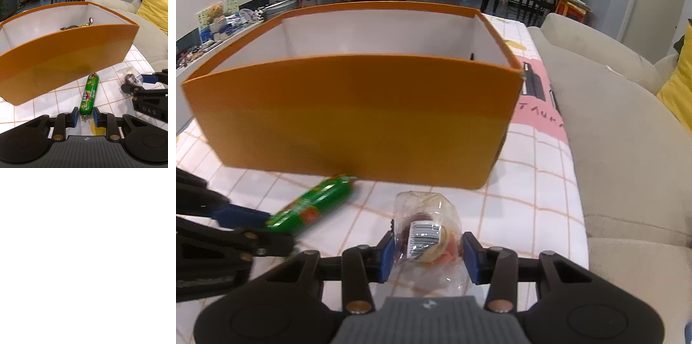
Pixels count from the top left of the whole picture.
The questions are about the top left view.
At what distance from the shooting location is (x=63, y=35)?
10.2 centimetres

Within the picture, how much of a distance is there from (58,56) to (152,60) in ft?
1.181

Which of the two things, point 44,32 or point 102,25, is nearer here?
point 102,25

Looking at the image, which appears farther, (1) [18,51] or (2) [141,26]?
(2) [141,26]

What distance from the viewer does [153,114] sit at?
0.089 m

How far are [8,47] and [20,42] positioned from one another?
4.3 cm

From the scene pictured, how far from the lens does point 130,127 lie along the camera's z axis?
0.222ft

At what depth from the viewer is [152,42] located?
36.9cm

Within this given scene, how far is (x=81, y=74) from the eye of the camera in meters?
0.193

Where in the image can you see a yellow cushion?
[160, 14]

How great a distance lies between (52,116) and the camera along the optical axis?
157 mm

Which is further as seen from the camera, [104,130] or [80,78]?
[80,78]

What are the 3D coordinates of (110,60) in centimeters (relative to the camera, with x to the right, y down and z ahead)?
(5.9, -5.2, 20.7)

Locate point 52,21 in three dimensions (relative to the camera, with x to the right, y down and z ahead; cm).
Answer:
(-10.2, -19.9, 24.8)

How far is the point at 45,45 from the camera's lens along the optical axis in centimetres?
10.0

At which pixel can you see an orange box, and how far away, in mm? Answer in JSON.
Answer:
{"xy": [60, 55], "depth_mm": 125}

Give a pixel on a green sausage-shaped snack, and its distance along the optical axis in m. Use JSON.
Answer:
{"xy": [89, 95], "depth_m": 0.158}

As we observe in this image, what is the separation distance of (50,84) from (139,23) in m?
0.703

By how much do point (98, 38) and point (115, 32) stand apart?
3.5 cm

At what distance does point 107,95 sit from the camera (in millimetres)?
189
